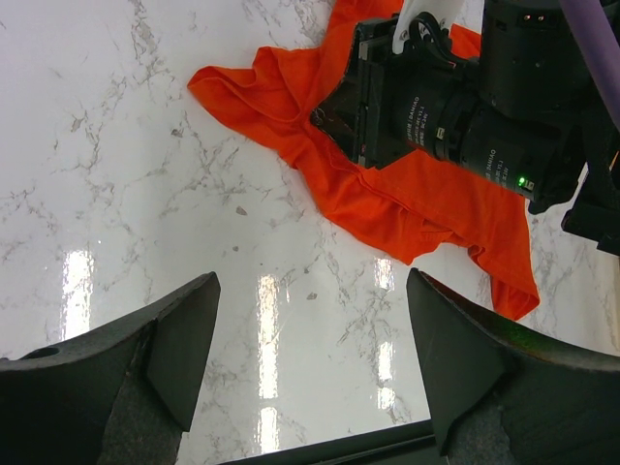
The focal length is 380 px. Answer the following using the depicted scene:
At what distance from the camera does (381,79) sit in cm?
23.1

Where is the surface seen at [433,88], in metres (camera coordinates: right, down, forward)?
(0.071, -0.088, 0.228)

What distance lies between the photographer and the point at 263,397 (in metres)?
0.34

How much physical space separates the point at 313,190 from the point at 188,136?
0.12m

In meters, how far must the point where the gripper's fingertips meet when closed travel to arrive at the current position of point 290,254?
0.21

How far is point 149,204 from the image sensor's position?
308mm

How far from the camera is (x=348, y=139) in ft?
1.00

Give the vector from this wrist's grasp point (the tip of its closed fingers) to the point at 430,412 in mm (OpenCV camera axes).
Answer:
(38, 38, -29)

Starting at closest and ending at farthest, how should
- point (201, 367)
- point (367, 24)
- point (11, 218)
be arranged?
point (201, 367) → point (367, 24) → point (11, 218)

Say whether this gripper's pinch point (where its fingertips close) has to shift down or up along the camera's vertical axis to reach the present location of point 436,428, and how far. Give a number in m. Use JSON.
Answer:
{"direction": "down", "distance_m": 0.041}

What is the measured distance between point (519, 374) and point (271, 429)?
1.054 feet

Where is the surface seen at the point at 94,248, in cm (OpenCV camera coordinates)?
(-17.0, 1.1, 29.0)

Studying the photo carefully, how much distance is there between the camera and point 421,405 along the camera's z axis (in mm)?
412

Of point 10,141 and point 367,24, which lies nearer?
point 367,24

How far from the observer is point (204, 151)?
12.93 inches

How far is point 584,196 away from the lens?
0.18 metres

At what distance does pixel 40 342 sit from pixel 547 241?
0.58m

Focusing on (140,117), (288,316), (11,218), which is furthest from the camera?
(288,316)

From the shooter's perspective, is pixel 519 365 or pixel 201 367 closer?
pixel 519 365

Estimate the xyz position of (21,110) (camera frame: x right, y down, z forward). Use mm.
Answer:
(-215, -90, 274)

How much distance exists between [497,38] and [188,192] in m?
0.25

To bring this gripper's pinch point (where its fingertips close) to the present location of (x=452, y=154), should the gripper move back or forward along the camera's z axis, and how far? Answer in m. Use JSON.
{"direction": "forward", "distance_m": 0.080}

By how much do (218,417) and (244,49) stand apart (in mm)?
328

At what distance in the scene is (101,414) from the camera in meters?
0.07

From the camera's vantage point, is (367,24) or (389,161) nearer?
(367,24)

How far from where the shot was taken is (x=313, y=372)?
0.36 m

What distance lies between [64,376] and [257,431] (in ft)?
1.04
